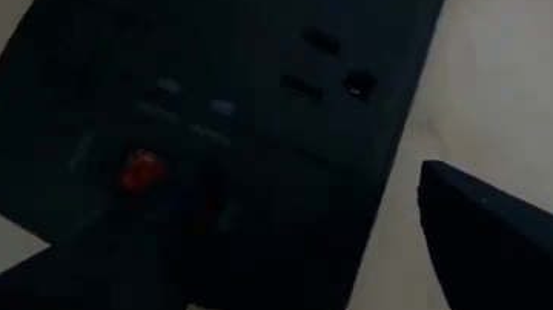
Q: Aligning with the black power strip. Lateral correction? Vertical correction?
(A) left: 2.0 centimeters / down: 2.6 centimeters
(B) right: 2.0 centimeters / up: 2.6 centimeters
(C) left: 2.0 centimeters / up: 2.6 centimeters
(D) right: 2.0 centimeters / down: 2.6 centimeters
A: (C)
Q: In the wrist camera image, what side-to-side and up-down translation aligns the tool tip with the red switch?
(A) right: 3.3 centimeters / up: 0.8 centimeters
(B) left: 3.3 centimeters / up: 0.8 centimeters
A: (B)
